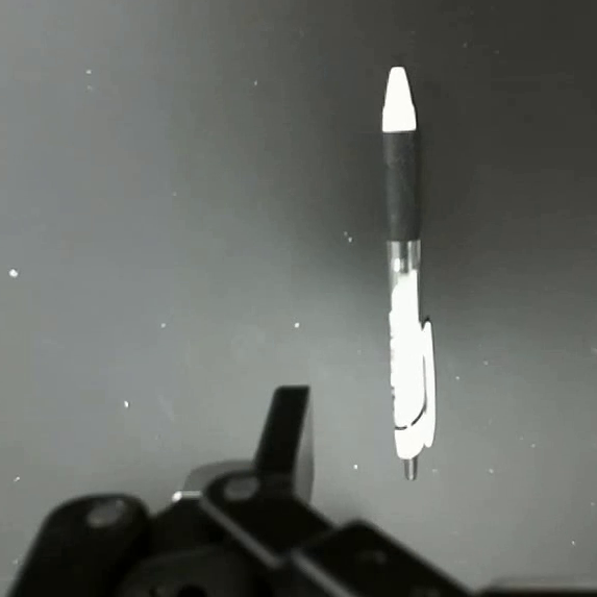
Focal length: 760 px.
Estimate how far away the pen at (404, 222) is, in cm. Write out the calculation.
True size ≈ 13.9 cm
Opposite edges: (397, 67), (417, 471)
Apparent size = √((417 - 397)² + (471 - 67)²) = 404 px
Distance = focal length × true size / apparent size = 760 × 13.9 / 404 = 26.1 cm
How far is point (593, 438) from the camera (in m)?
0.271
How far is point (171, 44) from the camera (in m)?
0.242
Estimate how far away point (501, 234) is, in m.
0.253
